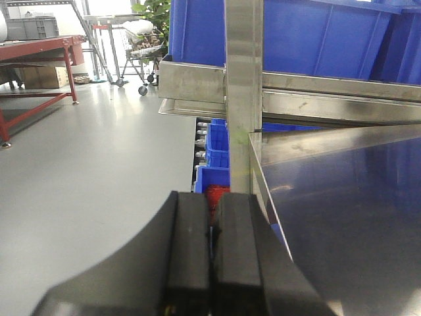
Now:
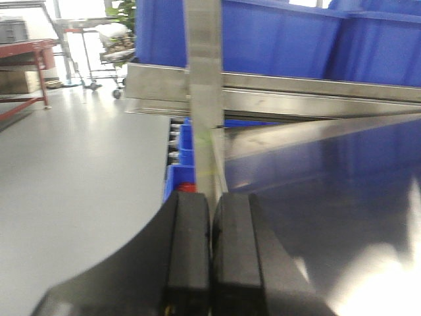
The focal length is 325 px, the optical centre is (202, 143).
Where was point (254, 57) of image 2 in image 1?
[295, 56]
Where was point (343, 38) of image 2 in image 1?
[395, 36]
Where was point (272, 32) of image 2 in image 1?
[316, 29]
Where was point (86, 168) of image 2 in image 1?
[112, 164]
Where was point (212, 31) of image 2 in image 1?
[254, 27]
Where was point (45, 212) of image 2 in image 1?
[72, 208]
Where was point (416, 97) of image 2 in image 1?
out of view
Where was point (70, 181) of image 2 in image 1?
[96, 177]
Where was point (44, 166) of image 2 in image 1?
[71, 161]
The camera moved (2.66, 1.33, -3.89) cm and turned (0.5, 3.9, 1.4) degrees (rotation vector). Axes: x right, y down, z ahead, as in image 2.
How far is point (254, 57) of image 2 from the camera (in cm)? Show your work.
In image 1: (295, 56)
Lens distortion: small
Corrected for the turn = (295, 56) rotated by (-0.5, -3.9, -1.4) degrees = (269, 59)
Shift in x = 269 - 254 = 15 px
Pixels from centre = 269 - 202 = 67 px
Depth = (focal length * move right - pixels from centre * move ahead) / shift = (325 * 2.66 - 67 * (-3.89)) / 15 = (864.5 - (-260.63)) / 15 = 1125.13 / 15 = 75.0 cm
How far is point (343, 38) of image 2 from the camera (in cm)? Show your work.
In image 1: (395, 36)
Lens distortion: small
Corrected for the turn = (395, 36) rotated by (-0.5, -3.9, -1.4) degrees = (363, 39)
Shift in x = 363 - 343 = 20 px
Pixels from centre = 363 - 202 = 161 px
Depth = (focal length * move right - pixels from centre * move ahead) / shift = (325 * 2.66 - 161 * (-3.89)) / 20 = (864.5 - (-626.29)) / 20 = 1490.79 / 20 = 74.5 cm
